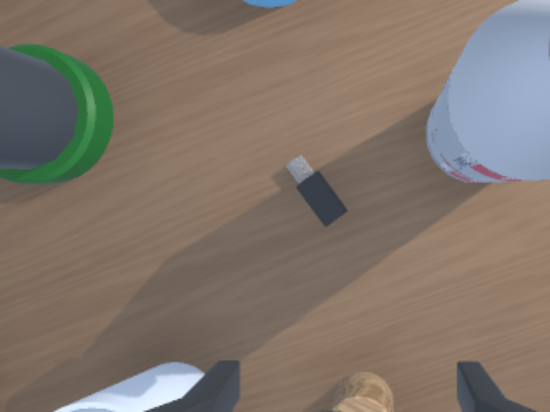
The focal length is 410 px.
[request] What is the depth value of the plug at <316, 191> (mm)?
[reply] The depth is 264 mm.
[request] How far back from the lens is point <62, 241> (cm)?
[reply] Depth: 32.8 cm.
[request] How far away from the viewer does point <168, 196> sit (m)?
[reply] Around 0.305 m.
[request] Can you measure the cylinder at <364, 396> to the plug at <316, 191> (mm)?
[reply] About 125 mm apart.
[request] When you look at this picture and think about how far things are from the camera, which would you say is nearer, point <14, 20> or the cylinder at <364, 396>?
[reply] The cylinder at <364, 396> is in front.
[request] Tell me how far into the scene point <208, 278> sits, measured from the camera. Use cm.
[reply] I'd say 29.9 cm.
